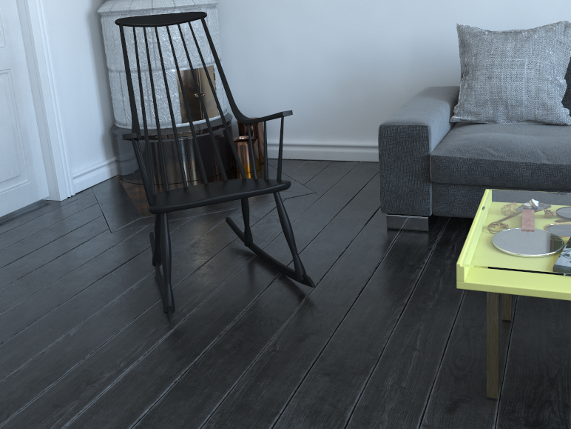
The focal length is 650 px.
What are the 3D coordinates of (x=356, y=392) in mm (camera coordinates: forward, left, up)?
(1796, -190, -474)

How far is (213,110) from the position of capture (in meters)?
3.93

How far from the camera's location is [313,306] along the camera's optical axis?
2281mm

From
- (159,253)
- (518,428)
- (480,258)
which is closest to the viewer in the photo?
(518,428)

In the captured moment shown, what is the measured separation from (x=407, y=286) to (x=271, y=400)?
79 centimetres

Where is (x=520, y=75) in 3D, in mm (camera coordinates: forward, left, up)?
(2909, -1063, 628)

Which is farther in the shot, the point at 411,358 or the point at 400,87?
the point at 400,87

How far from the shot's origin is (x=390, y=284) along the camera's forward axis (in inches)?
94.2

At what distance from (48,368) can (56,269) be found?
814 mm

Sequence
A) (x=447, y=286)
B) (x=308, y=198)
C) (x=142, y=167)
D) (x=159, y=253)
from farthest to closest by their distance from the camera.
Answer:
1. (x=308, y=198)
2. (x=159, y=253)
3. (x=447, y=286)
4. (x=142, y=167)

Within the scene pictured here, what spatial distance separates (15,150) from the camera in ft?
11.4

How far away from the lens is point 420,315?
2.17 m

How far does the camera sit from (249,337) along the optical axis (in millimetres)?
2114

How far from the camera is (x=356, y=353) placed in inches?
77.9

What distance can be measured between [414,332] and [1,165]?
7.89 feet

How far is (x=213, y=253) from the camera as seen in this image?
2810 mm

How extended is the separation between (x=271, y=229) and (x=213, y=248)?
31 centimetres

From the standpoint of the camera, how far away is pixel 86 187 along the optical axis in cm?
393

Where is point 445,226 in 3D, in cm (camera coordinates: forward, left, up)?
(291, -71, -5)

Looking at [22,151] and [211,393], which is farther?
[22,151]

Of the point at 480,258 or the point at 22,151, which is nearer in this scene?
the point at 22,151

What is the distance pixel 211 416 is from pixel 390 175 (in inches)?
56.0

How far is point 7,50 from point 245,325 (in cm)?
217
